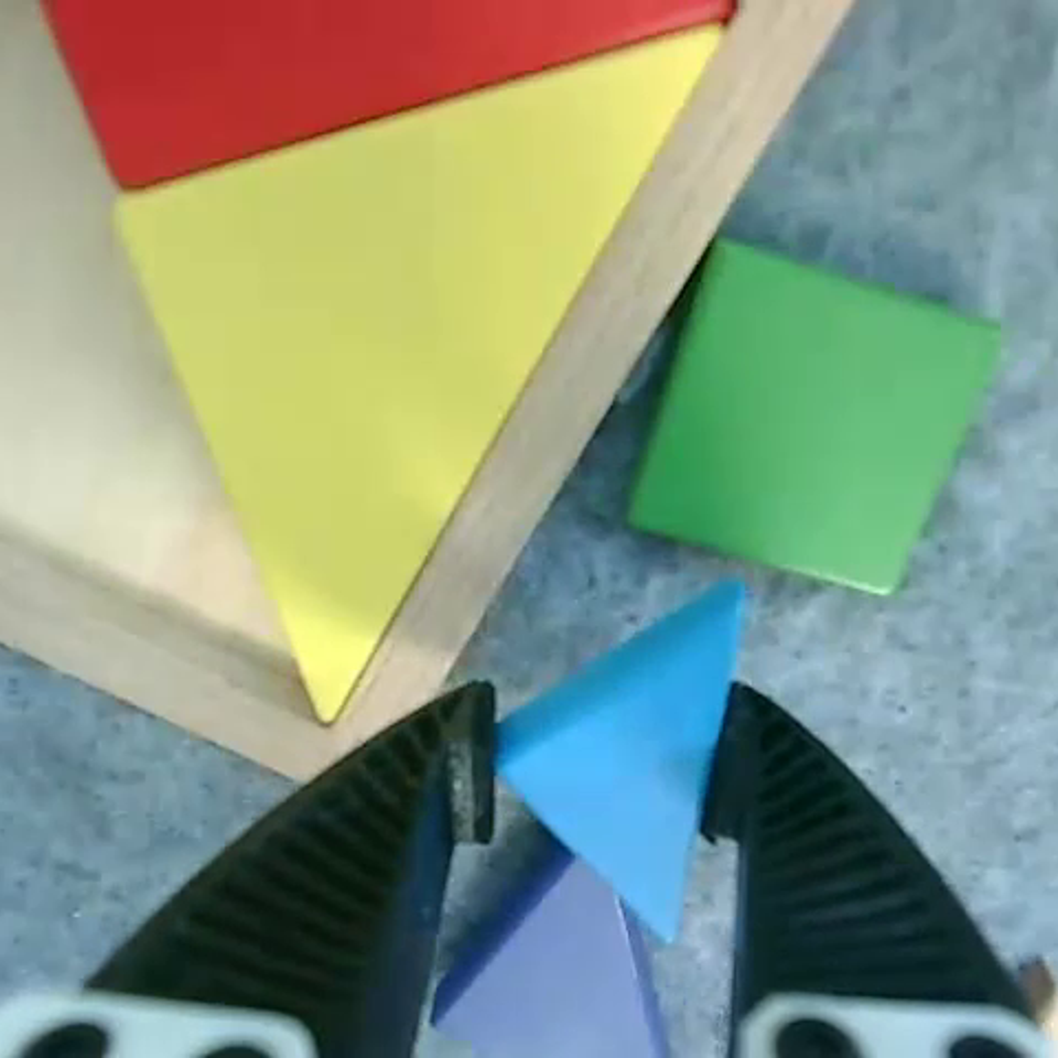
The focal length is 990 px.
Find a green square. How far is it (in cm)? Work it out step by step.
Location: (812, 417)
Edge pixels: (665, 378), (953, 467)
Apparent size = √((953 - 665)² + (467 - 378)²) = 301 px
Real size ≈ 3.6 cm
Distance = focal length · real size / apparent size = 990 · 3.6 / 301 = 11.8 cm
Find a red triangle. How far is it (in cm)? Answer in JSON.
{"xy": [347, 67], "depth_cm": 10.4}
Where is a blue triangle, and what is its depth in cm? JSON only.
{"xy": [631, 739], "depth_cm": 11.0}
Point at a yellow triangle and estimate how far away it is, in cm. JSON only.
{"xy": [369, 331], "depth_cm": 11.5}
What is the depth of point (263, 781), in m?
0.15
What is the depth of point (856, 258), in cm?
12.1
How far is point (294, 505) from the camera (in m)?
0.12
